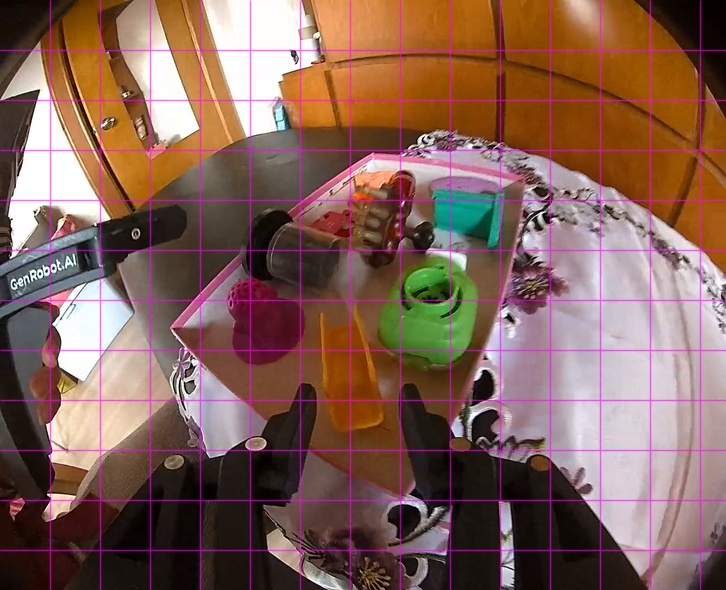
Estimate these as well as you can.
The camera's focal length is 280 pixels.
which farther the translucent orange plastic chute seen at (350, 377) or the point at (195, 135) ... point at (195, 135)
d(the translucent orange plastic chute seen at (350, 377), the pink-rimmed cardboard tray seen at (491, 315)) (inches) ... 3.4
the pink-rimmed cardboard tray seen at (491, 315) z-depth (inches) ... 5.7
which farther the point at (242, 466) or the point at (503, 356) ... point at (503, 356)
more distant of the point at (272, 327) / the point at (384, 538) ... point at (272, 327)
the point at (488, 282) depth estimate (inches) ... 7.2
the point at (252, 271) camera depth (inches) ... 7.8
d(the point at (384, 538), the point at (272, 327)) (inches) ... 5.6
